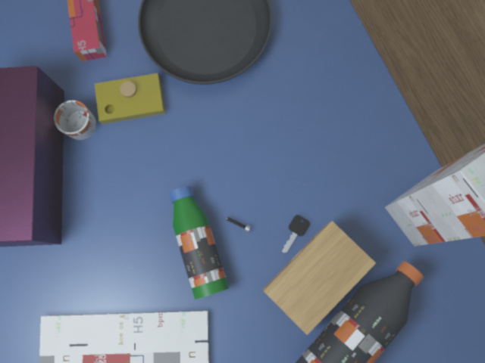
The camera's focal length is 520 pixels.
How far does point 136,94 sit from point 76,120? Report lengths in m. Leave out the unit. 0.09
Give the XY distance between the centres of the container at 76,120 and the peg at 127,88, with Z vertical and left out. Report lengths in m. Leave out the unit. 0.08
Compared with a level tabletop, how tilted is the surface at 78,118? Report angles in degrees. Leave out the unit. 0
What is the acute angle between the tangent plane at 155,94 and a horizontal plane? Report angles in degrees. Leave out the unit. 0
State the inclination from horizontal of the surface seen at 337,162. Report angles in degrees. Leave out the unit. 0
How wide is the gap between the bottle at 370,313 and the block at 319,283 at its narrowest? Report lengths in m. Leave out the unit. 0.01
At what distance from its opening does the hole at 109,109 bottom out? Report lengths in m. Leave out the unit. 0.01
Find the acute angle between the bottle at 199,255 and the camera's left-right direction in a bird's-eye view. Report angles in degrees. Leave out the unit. 72
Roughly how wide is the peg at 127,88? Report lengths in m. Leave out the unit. 0.02
